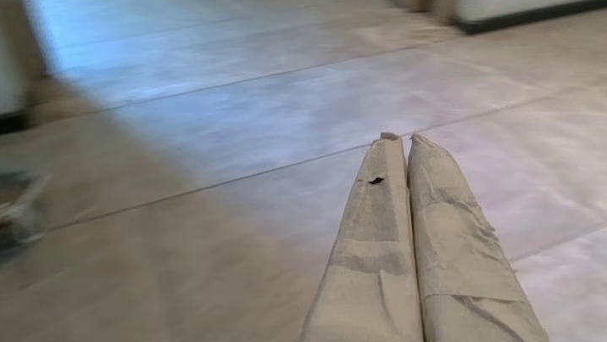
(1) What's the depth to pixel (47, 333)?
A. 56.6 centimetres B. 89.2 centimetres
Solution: B.
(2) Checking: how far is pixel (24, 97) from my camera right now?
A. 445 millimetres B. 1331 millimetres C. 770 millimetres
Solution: B.
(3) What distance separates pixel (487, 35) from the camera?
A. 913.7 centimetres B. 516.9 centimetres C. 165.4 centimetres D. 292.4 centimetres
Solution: C.
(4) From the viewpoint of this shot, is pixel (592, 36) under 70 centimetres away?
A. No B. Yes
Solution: A.
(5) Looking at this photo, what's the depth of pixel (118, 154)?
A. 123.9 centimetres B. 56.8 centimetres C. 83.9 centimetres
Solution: A.
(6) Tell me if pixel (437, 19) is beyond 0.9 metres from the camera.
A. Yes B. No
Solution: A.
